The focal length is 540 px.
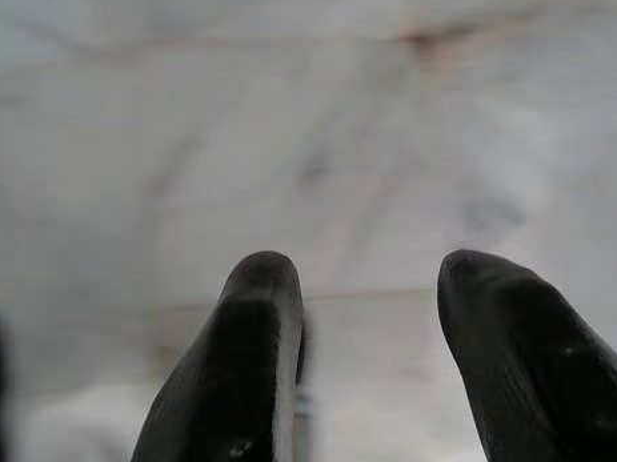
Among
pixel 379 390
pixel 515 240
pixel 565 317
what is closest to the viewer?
pixel 565 317

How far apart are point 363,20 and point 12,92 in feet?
1.79

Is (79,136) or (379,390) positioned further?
(79,136)

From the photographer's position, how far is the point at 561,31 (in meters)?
0.84

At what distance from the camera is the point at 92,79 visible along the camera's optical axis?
82.4 cm

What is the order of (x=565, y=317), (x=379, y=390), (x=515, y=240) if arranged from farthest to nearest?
(x=515, y=240)
(x=379, y=390)
(x=565, y=317)

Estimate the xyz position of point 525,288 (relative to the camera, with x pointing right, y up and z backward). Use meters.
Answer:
(0.031, -0.008, -0.076)

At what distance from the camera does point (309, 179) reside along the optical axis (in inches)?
29.87

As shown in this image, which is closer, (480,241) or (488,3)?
(480,241)

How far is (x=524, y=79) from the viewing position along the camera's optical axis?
82.9 centimetres

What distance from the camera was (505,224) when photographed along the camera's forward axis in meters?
0.78

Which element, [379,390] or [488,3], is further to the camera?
[488,3]

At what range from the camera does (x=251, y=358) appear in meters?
0.06

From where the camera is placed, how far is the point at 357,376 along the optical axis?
0.70 meters

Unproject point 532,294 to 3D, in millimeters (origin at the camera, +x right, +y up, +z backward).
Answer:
(31, -9, -74)

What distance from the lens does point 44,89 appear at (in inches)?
32.48

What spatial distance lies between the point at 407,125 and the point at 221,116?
0.898ft

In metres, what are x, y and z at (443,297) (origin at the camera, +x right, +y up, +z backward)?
(0.026, -0.013, -0.104)

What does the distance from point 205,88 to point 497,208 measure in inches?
18.37

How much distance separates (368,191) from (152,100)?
0.35 m

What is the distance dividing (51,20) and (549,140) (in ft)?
2.58

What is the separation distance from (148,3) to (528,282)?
0.88 metres

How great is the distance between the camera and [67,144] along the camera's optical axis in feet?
2.68
